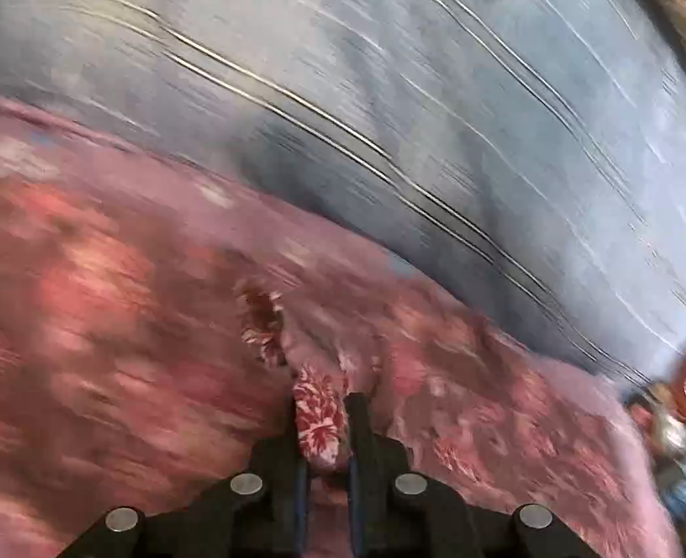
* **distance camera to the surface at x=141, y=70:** 22.2cm.
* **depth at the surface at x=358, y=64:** 23.9cm.
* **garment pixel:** x=84, y=330
